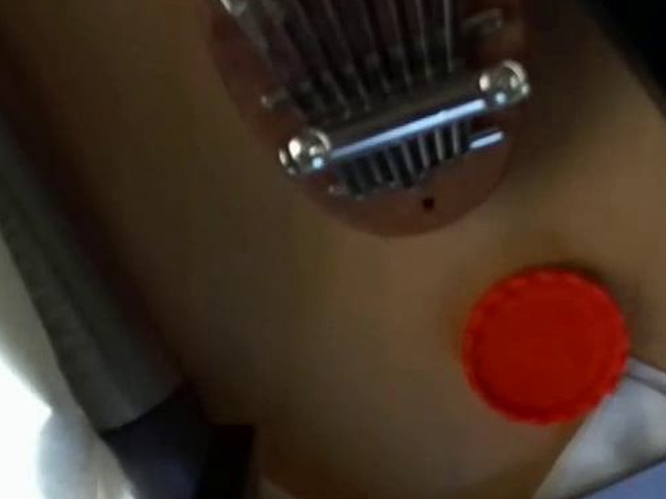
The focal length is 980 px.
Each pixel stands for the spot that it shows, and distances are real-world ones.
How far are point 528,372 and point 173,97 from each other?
0.085 m

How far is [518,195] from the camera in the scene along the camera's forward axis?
185 mm

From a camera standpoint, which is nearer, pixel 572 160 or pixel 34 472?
pixel 34 472

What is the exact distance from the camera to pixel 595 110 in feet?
0.594

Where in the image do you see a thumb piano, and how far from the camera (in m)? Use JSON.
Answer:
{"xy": [364, 47], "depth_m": 0.158}

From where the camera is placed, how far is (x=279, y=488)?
0.623 ft

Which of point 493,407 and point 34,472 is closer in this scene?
point 34,472

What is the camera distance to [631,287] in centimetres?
19.0

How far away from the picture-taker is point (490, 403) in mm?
191

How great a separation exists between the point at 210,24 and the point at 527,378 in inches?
3.51

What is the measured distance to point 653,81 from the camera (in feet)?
0.523

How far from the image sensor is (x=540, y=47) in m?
0.178

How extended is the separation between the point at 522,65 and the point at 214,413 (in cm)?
9.1

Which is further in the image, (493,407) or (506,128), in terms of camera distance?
(493,407)

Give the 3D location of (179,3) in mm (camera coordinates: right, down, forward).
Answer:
(-27, -43, 177)

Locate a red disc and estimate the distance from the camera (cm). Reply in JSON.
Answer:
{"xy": [545, 345], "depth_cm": 18.9}

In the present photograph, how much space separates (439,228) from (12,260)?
0.253 feet

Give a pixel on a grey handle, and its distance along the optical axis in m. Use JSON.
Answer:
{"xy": [15, 208], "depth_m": 0.160}

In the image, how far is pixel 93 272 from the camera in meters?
0.169

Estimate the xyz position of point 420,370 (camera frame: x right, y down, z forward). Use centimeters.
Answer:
(1.7, 2.4, 19.4)
